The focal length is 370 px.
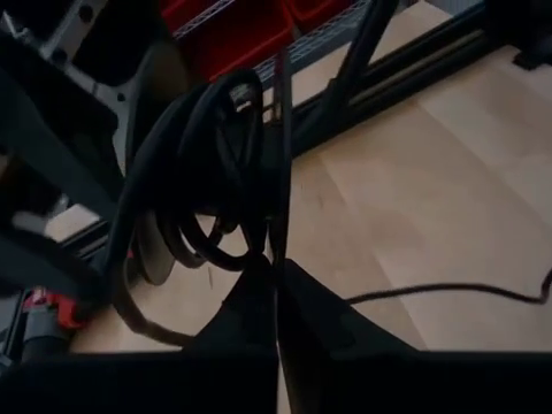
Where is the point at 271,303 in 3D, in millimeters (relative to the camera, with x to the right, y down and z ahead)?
(-1, 20, 76)

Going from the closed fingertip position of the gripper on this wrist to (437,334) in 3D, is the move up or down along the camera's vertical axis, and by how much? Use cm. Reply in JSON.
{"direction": "down", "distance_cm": 7.7}

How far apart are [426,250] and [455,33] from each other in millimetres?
298

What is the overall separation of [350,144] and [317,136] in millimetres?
42

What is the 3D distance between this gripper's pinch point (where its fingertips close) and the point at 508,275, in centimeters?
25.9

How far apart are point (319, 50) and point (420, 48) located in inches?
56.25

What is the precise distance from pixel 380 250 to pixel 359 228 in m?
0.03

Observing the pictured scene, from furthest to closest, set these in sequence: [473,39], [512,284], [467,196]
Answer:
1. [473,39]
2. [467,196]
3. [512,284]

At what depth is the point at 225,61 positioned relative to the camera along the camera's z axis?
1.73 m

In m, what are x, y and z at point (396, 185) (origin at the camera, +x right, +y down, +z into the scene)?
(0.123, -0.022, 0.394)

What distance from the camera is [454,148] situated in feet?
1.28

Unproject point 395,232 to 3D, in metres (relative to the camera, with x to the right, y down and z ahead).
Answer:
(0.112, 0.025, 0.361)

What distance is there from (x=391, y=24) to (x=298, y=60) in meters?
1.31

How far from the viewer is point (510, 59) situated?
43.3 centimetres

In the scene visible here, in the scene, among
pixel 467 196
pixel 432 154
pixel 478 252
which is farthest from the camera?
pixel 432 154

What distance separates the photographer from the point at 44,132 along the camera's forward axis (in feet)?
0.36

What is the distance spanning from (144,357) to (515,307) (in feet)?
1.03

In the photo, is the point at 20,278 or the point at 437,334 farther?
the point at 437,334

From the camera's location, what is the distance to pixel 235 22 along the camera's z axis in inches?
64.68

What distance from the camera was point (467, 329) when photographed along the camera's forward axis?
0.937ft

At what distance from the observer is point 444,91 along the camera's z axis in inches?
17.54

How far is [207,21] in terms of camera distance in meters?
1.60

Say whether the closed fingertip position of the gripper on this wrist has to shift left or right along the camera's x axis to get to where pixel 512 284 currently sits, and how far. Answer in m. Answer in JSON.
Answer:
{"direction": "right", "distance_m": 0.176}

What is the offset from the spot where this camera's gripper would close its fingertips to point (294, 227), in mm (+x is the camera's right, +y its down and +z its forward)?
(18, 2, 307)

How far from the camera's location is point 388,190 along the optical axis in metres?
0.39

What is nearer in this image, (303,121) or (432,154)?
(432,154)

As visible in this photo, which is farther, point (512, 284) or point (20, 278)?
point (512, 284)
